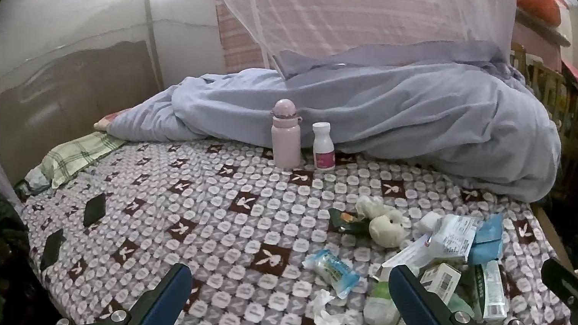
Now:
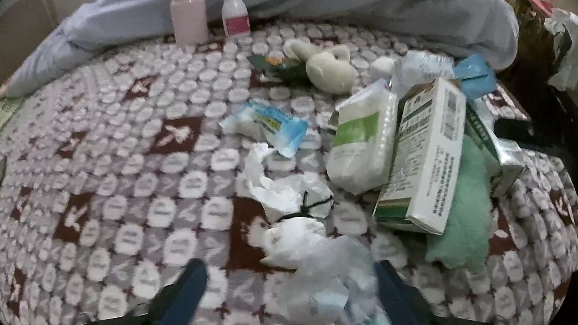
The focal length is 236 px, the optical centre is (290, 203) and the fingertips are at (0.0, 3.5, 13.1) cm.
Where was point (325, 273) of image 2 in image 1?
out of view
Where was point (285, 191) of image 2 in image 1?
[333, 322]
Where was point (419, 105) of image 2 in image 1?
[427, 280]
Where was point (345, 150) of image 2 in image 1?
[375, 302]
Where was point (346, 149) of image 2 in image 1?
[376, 301]
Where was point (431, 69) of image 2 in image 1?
[456, 238]
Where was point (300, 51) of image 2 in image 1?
[366, 210]
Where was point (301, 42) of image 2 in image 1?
[369, 198]
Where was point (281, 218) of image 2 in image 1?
out of view
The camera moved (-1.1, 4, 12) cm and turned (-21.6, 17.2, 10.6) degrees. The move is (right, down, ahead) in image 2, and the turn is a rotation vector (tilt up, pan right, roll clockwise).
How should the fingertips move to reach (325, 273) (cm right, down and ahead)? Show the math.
Same point in image 1: out of view, so can't triangulate
Estimated depth ≈ 11.6 cm
Right of the camera ≈ 1.8 cm
Down from the camera ≈ 3.6 cm
From the fingertips = (right, down, depth) - fingertips = (1.8, 3.6, 11.6) - (0.0, 3.5, 13.1) = (1.8, 0.1, -1.5) cm
Between the fingers? yes
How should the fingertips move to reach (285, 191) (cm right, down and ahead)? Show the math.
Same point in image 1: (333, 322)
Lens distortion: too large to triangulate
Estimated depth ≈ 14.8 cm
Right of the camera = (x - centre x) · depth / focal length = (285 - 290) · 14.8 / 236 = -0.3 cm
Down from the camera = (y - centre y) · depth / focal length = (191 - 203) · 14.8 / 236 = -0.8 cm
From the fingertips = (right, down, depth) - fingertips = (-0.3, -0.8, 14.8) - (0.0, 3.5, 13.1) = (-0.3, -4.3, 1.7) cm
Between the fingers? no
